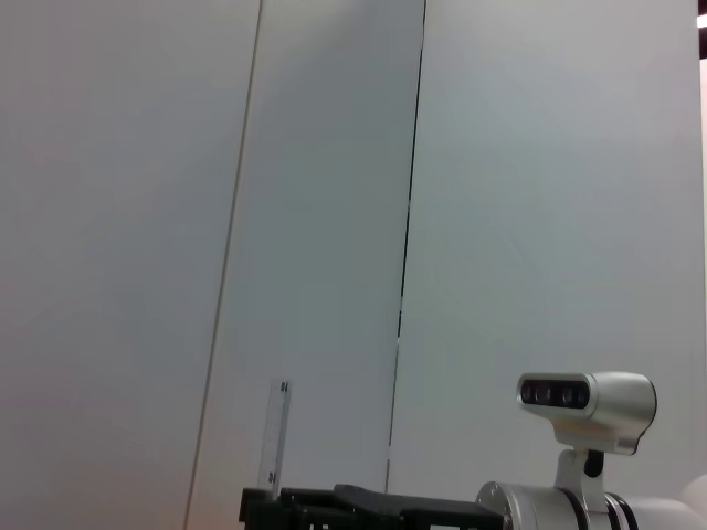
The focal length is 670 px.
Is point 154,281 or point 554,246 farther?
point 554,246

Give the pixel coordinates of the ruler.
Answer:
(275, 435)

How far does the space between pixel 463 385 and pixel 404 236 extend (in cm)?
24.1

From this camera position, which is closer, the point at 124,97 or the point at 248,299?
the point at 124,97

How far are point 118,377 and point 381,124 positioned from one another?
1.846 feet

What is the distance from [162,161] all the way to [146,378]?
7.37 inches

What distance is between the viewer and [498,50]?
1040mm

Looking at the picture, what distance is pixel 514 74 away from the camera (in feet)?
3.344

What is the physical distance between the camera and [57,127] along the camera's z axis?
19.64 inches

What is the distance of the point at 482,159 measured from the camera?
1009 millimetres

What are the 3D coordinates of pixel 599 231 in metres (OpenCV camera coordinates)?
(0.341, -0.049, 0.912)

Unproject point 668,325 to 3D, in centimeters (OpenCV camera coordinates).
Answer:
(40.4, 7.2, 85.1)

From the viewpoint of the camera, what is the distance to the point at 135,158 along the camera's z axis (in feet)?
1.846

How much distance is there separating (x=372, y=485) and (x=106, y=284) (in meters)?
0.530

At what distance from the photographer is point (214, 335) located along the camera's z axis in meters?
0.645

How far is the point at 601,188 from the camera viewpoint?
924 mm

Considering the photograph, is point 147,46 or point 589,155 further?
point 589,155

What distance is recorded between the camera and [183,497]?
1.987ft
